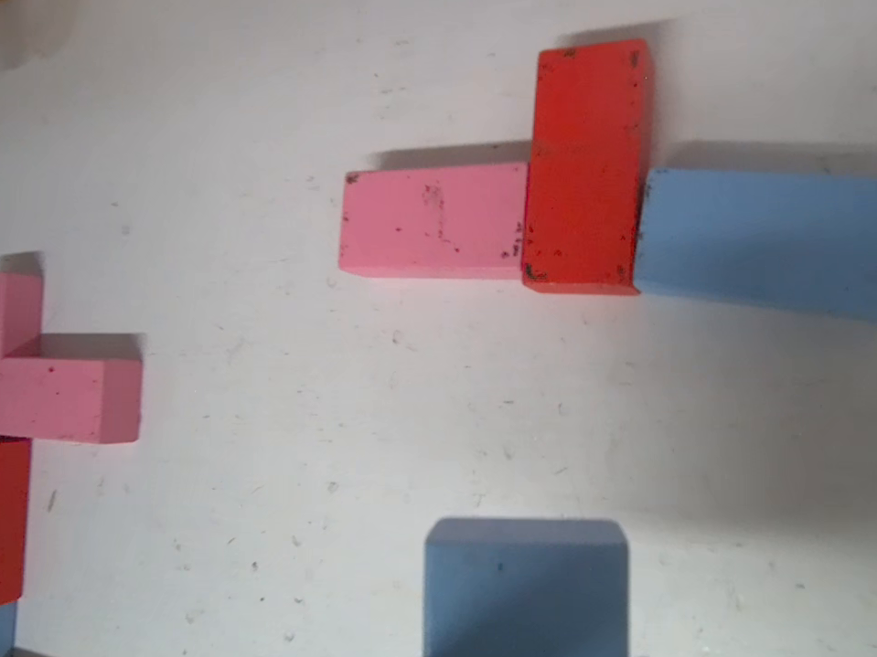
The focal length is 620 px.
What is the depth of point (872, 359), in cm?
14.7
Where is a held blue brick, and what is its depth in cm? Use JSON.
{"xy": [527, 609], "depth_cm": 8.4}
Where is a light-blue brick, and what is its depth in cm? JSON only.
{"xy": [781, 245], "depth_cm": 14.2}
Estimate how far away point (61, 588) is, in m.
0.241
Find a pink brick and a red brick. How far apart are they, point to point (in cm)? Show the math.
Pink brick: pixel (432, 219), depth: about 17.4 cm
Red brick: pixel (584, 167), depth: about 15.9 cm
Offset in the image plane: about 4.3 cm
Depth offset = 17.4 - 15.9 = 1.5 cm
Straight-line distance = sqrt(offset in the image plane^2 + depth offset^2) = sqrt(4.3^2 + 1.5^2) = 4.6 cm
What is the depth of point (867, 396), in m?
0.147
